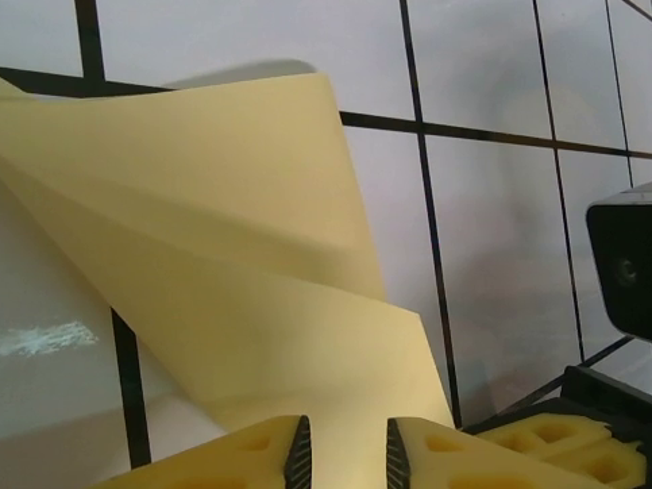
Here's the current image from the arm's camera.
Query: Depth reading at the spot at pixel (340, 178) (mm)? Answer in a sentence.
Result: The depth is 140 millimeters.
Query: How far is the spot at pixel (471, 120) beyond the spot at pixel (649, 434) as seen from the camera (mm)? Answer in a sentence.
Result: My estimate is 59 millimeters.
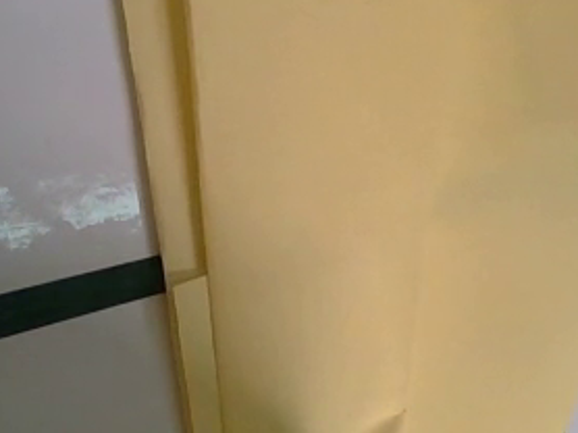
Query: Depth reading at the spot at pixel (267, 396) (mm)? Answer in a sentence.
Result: The depth is 95 millimeters.
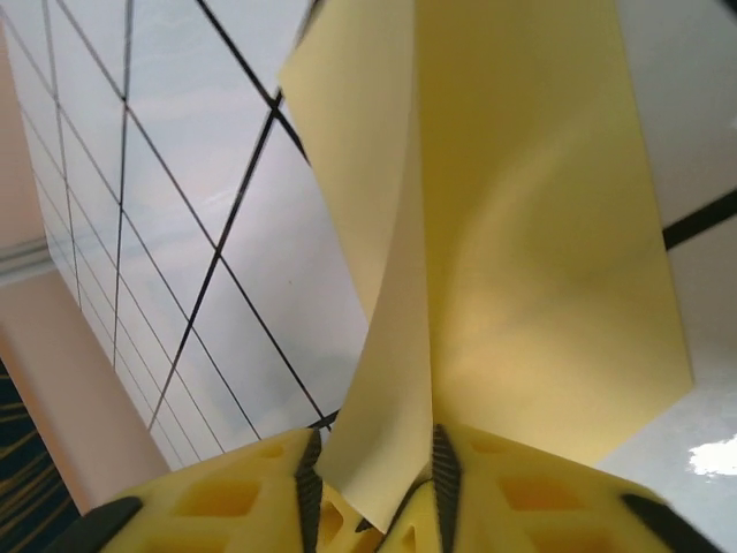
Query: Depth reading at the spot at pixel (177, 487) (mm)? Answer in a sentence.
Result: The depth is 67 millimeters.
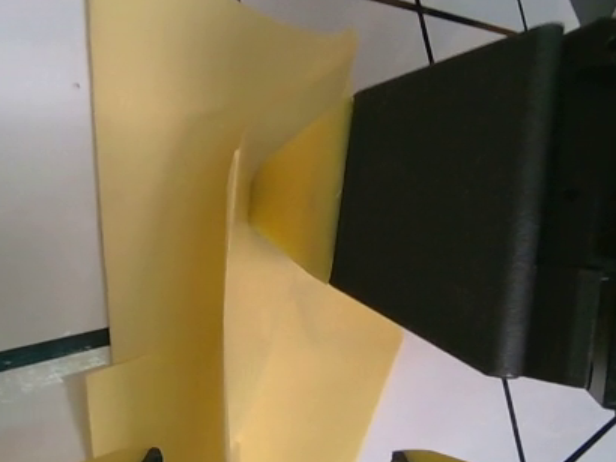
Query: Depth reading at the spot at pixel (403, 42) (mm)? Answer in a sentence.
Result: The depth is 235 millimeters.
